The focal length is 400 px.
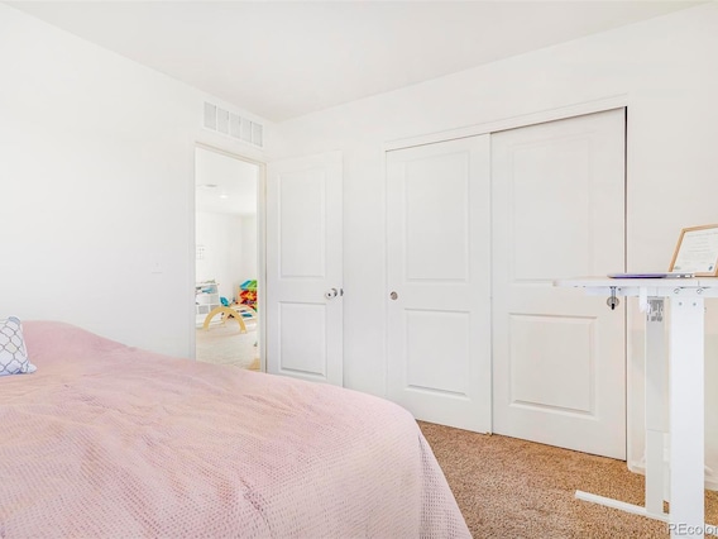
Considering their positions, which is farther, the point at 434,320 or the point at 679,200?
the point at 434,320

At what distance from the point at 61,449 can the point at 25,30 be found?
7.57 feet

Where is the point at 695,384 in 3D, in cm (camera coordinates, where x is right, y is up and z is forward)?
(99, -34, 122)

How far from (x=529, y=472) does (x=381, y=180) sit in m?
2.11

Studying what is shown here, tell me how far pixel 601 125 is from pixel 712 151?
528mm

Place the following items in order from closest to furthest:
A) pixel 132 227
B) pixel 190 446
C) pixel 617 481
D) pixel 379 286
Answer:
pixel 190 446 < pixel 617 481 < pixel 132 227 < pixel 379 286

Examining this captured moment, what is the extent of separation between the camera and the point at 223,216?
9.28 metres

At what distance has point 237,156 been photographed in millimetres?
3304

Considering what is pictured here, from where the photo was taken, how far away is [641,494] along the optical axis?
6.35ft

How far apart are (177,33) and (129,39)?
313 mm

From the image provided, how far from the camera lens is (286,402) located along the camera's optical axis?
1.23 metres

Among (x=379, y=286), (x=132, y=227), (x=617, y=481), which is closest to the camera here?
(x=617, y=481)

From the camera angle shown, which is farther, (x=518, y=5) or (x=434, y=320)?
(x=434, y=320)

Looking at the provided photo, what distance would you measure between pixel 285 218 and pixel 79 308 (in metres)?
1.71

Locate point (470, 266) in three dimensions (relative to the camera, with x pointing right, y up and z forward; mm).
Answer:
(750, 21, 2725)

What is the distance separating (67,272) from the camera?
2.19 m

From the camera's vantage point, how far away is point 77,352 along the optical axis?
193 centimetres

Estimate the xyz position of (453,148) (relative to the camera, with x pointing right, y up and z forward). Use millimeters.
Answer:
(648, 836, 2795)

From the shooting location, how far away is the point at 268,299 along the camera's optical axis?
11.8ft

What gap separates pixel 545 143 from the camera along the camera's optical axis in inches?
99.2

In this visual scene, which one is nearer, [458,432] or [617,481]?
[617,481]

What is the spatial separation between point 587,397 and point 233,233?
8518mm

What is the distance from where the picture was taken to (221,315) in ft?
25.9
